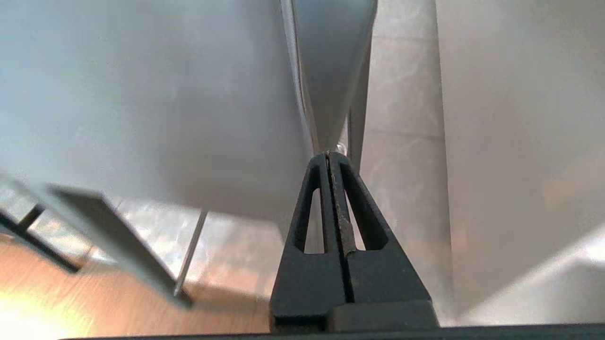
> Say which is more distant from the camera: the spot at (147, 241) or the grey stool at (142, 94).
The spot at (147, 241)
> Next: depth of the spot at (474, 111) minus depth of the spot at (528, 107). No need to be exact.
~22cm
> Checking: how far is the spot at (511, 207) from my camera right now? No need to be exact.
~43cm
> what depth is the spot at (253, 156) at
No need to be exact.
~21cm
